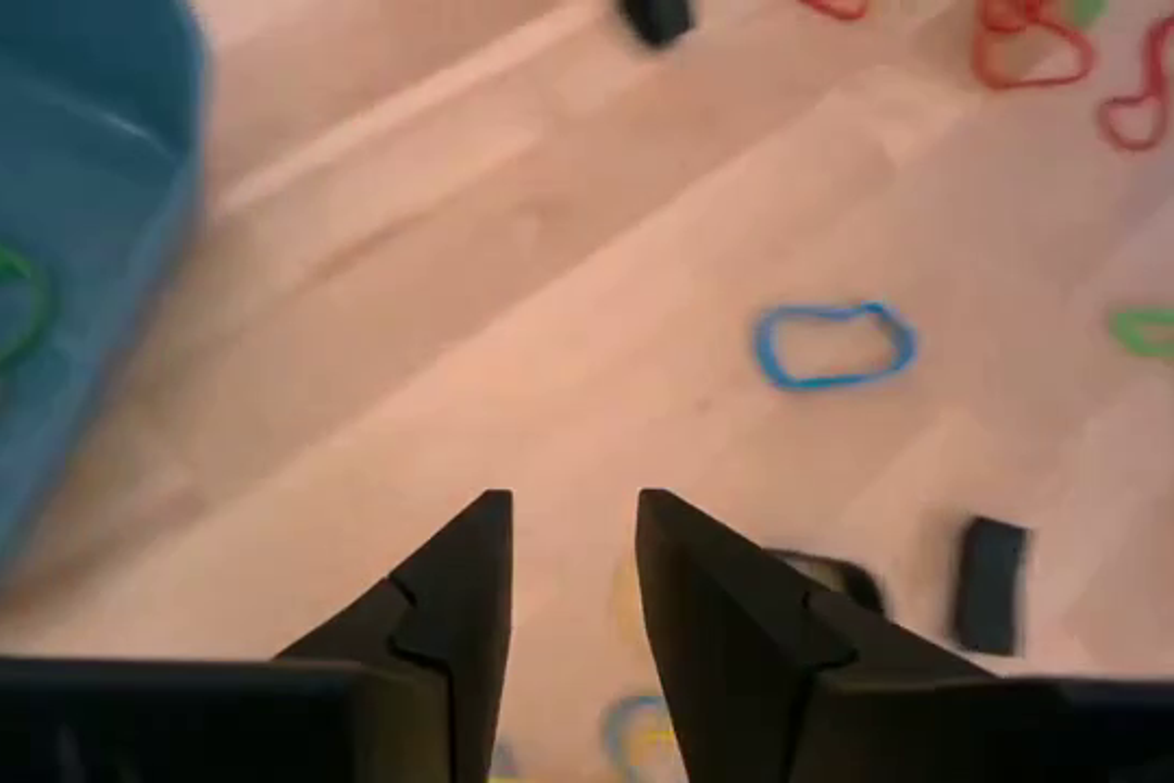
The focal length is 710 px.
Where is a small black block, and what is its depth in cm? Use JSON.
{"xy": [992, 540], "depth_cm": 27.5}
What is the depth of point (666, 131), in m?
0.29
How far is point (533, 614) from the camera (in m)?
0.25
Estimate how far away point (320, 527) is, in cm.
23.8
